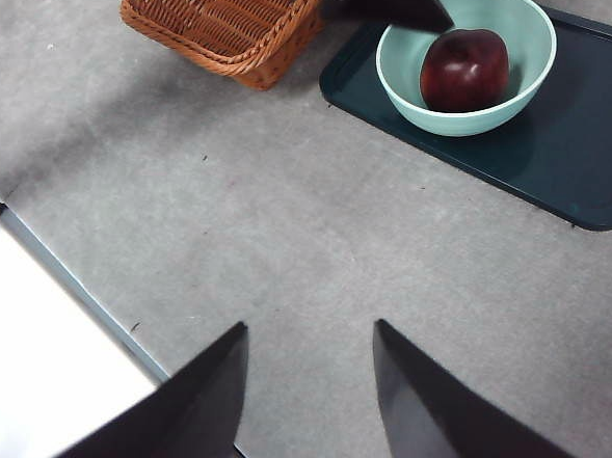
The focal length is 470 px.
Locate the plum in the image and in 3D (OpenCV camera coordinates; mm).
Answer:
(464,70), at (109, -109, 320)

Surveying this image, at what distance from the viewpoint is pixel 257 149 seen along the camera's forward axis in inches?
16.29

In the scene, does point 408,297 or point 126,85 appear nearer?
point 408,297

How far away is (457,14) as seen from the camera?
0.36m

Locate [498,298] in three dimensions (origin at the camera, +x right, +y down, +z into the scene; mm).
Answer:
(126, 46, 308)

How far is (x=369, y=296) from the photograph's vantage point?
1.084 ft

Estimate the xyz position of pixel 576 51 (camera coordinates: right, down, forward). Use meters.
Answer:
(0.212, -0.140, 0.367)

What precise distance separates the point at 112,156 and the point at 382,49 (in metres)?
0.28

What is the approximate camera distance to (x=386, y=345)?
105 mm

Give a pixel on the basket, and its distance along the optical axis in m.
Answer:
(217,17), 0.492 m

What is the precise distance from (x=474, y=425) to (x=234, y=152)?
0.37 meters

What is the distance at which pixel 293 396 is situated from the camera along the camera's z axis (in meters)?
0.32

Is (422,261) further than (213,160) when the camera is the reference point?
No

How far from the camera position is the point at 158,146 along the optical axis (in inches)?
17.58

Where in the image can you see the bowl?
[528, 37]

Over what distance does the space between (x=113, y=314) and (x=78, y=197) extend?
0.434 ft

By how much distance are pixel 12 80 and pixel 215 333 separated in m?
0.43

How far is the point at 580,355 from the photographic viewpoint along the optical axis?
28.2 centimetres

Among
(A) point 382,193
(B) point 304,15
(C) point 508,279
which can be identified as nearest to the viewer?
(C) point 508,279

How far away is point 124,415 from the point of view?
8.0 cm
